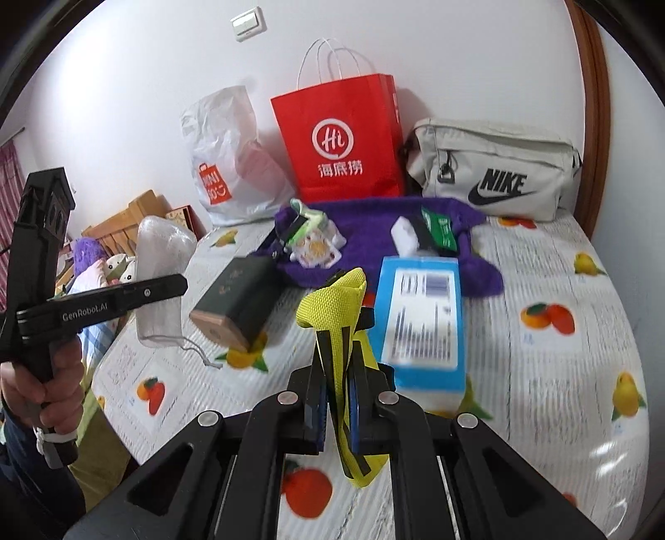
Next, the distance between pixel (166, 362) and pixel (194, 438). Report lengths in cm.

Roughly 35.3 cm in a straight line.

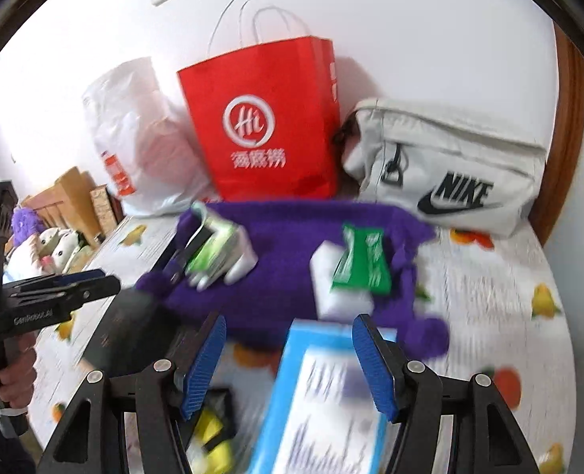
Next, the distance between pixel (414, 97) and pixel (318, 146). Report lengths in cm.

Roughly 21.4 cm in a straight line.

